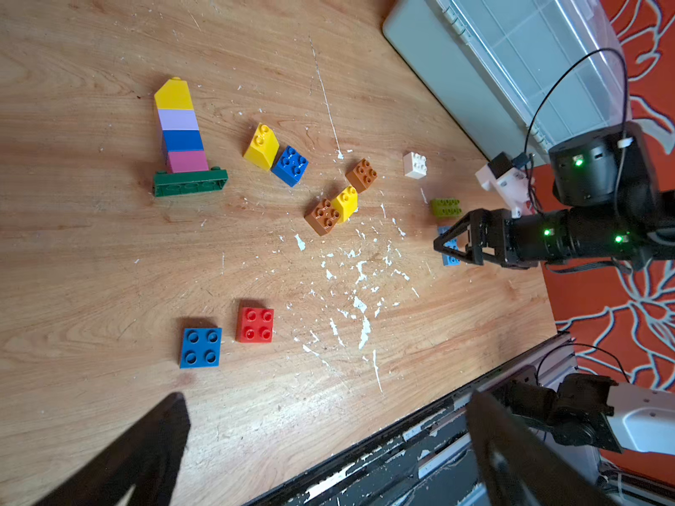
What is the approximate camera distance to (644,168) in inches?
10.97

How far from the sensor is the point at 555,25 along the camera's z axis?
1.315 ft

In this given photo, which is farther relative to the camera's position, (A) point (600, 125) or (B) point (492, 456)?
(A) point (600, 125)

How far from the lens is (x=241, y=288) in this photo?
0.966 feet

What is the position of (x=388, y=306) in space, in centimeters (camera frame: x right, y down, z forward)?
(7.0, 6.9, 40.2)

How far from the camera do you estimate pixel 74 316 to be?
21.7 centimetres

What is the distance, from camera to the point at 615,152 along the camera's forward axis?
0.284 meters

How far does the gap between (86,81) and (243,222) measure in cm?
18.2

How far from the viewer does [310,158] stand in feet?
1.213

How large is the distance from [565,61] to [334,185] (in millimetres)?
388

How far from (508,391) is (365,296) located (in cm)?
34.6

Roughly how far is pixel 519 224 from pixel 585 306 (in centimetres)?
47.6

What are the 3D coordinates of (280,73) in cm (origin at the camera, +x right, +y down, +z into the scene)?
(-7.6, -22.3, 36.5)

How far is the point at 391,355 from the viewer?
1.283 ft

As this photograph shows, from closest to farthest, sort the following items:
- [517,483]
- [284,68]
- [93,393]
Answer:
1. [517,483]
2. [93,393]
3. [284,68]

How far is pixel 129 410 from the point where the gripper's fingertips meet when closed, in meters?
0.225

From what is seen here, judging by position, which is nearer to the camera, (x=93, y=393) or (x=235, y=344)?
(x=93, y=393)

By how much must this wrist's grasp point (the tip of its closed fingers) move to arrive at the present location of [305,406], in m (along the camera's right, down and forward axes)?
(-0.031, 0.109, 0.216)

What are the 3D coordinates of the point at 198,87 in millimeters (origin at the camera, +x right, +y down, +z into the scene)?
(-154, -172, 303)

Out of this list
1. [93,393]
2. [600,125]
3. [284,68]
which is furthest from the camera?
[600,125]

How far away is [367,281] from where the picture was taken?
1.275ft

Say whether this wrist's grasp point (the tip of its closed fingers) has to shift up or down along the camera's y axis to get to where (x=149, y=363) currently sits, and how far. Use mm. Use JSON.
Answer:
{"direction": "down", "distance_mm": 42}

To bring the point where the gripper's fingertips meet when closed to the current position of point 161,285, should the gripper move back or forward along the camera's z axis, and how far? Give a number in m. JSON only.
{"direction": "forward", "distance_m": 0.158}

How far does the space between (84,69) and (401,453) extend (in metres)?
0.526

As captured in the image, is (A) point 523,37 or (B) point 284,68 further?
(A) point 523,37

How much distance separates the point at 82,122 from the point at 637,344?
973mm

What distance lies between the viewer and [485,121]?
1.775 ft
